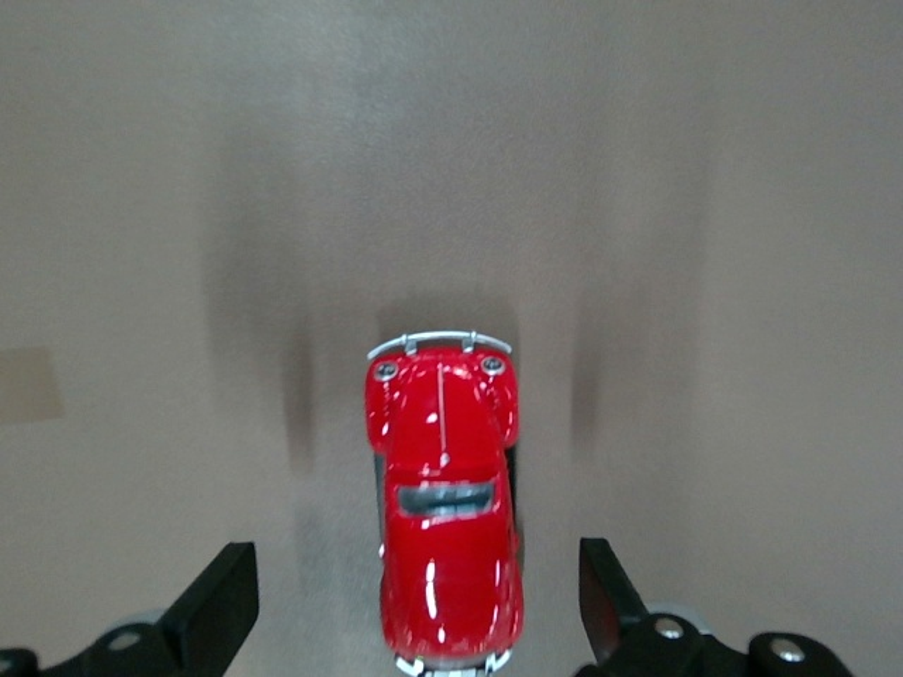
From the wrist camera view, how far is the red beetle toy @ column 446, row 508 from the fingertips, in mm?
Close to 27 millimetres.
